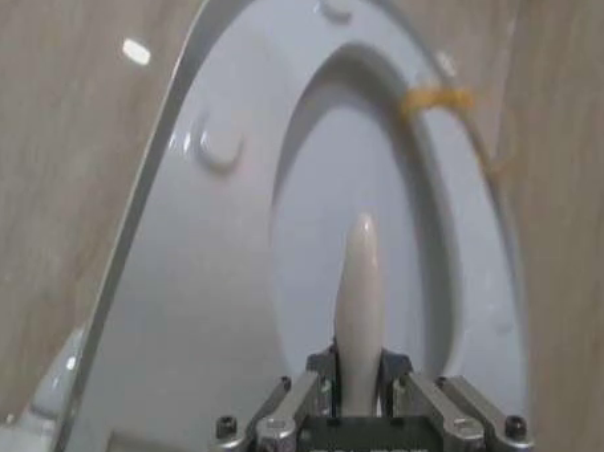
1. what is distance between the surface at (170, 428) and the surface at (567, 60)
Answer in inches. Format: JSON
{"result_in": 36.3}
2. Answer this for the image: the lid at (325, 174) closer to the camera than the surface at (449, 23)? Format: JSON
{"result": true}
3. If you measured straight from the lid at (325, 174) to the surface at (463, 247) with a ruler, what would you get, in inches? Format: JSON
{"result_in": 5.9}
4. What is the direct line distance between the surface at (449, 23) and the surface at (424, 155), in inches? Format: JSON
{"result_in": 22.5}
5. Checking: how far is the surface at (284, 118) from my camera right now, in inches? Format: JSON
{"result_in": 14.3}
